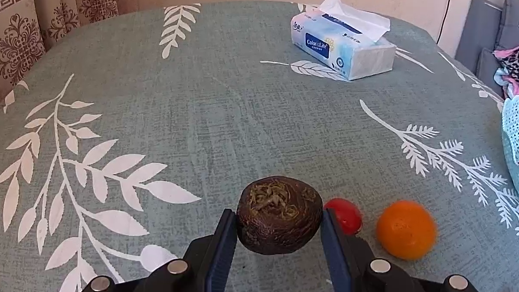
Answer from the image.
toward the dark brown wrinkled fruit near (279, 215), the camera-relative depth direction for the tissue box near (342, 46): closer
The vertical direction in the picture that takes the tissue box near (342, 46) to the dark brown wrinkled fruit near (279, 215) is down.
Answer: to be horizontally centred in the photo, the tissue box near (342, 46) moves left.
